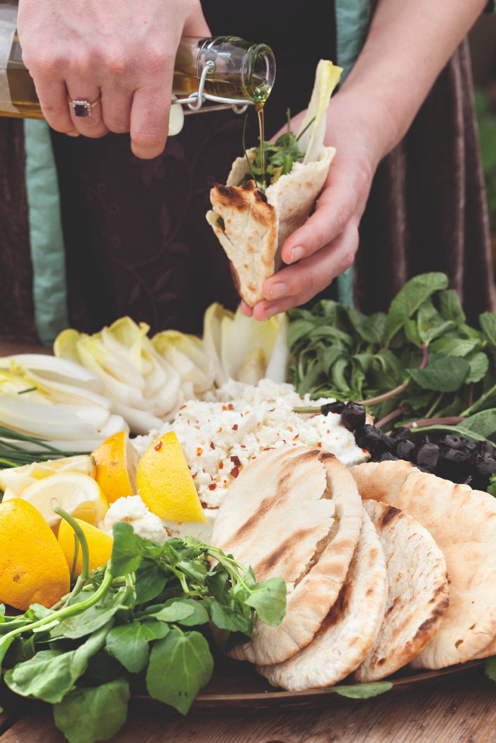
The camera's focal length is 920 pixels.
Input: The metal bottle clasp width? (in inches) Answer in a sentence.
Output: The true width of the metal bottle clasp is 1.4 inches.
Input: So how far is the crumbled feta cheese at (x=248, y=433) from the lemon slice at (x=168, y=482)? (in inches) Answer in a sentence.
Output: The vector from the crumbled feta cheese at (x=248, y=433) to the lemon slice at (x=168, y=482) has a length of 3.8 inches.
Input: how far is it the metal bottle clasp at (x=203, y=96) to the stuffed pita wrap at (x=280, y=200)
(in inches) Answer in a sentence.
Output: distance from the metal bottle clasp at (x=203, y=96) to the stuffed pita wrap at (x=280, y=200) is roughly 3.6 inches
Input: Next: overall length of the stuffed pita wrap at (x=280, y=200). (in inches) Answer in a sentence.
Output: Along its longest axis, the stuffed pita wrap at (x=280, y=200) measures 7.2 inches.
Input: the metal bottle clasp or the grilled pita bread at (x=292, y=539) nearer to camera
Answer in a sentence.
Output: In the depth comparison of the metal bottle clasp and the grilled pita bread at (x=292, y=539), the closer one is the grilled pita bread.
